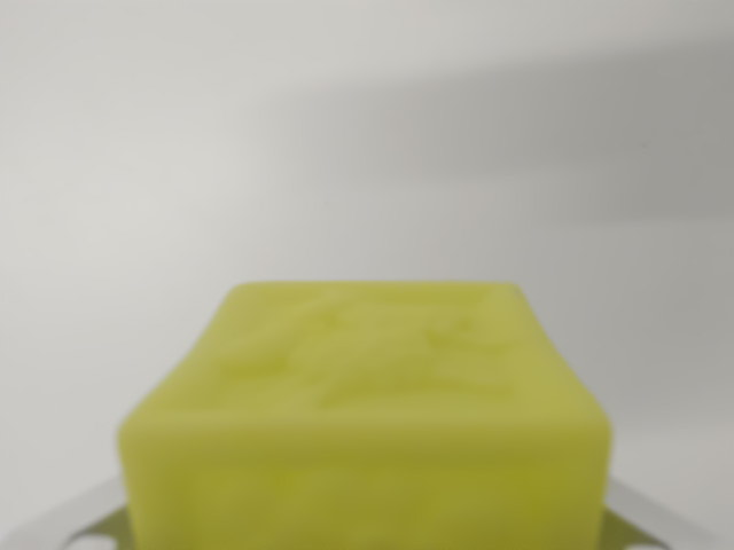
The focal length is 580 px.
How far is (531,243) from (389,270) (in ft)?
0.225

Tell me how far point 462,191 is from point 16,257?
214mm

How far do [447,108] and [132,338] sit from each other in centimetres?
18.9

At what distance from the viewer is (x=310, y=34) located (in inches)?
9.76

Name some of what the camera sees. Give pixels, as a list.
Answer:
- yellow cube (365, 424)

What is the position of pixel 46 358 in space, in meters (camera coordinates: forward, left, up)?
(0.294, 0.166, -0.041)

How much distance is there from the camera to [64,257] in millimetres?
279

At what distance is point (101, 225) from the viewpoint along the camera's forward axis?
0.899ft

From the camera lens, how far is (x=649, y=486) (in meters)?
0.307

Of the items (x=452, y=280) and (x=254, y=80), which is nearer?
(x=254, y=80)

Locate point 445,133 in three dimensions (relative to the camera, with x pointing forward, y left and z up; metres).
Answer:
(0.260, -0.031, 0.064)

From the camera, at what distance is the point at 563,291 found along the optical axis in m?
0.281

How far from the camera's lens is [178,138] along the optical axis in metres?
0.262

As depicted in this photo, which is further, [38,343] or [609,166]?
[38,343]

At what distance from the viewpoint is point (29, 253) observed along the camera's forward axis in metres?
0.278

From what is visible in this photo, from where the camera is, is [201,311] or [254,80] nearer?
[254,80]

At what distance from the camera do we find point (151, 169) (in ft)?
0.873

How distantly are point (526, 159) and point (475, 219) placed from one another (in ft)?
0.115
